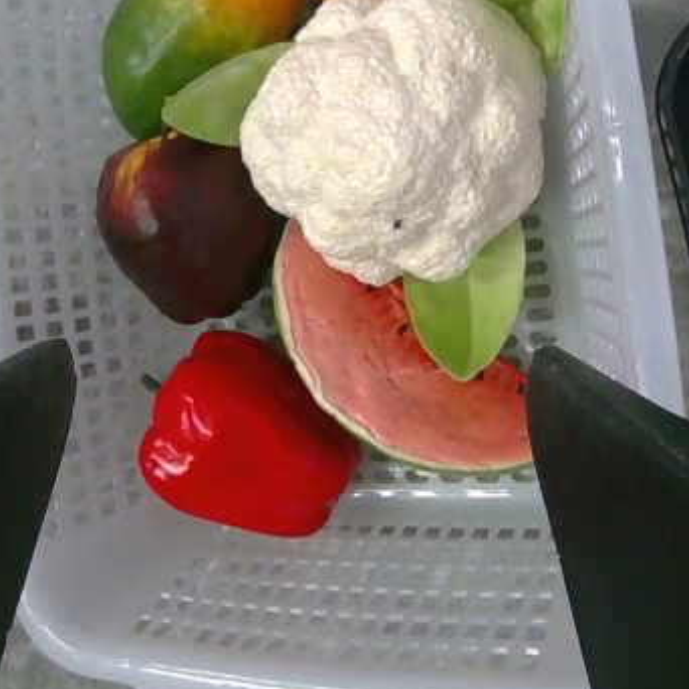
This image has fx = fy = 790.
In reality, the cauliflower is 0.10 m wide.
Seen from the camera, the cauliflower lies at a depth of 0.26 m.
In camera coordinates, the white basket has a depth of 0.28 m.
